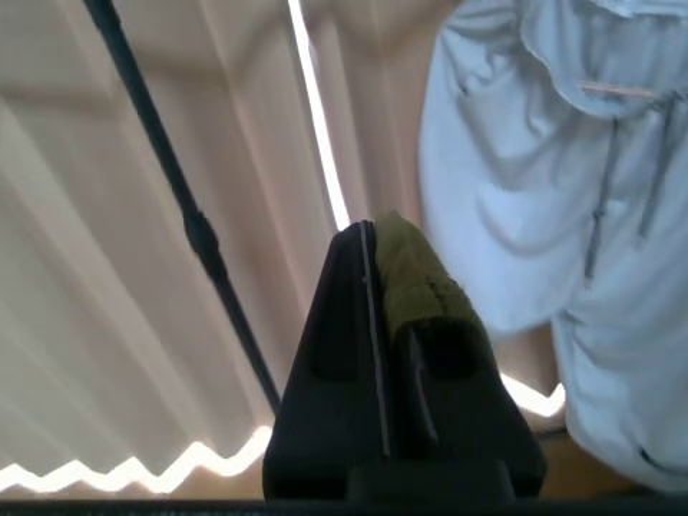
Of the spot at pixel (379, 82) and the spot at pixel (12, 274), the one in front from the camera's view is the spot at pixel (379, 82).
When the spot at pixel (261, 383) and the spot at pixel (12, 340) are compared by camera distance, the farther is the spot at pixel (12, 340).
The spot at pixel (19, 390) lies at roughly 1009 millimeters from the camera.
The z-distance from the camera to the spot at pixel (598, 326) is 679 millimeters.
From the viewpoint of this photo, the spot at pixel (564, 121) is 525 millimeters away.
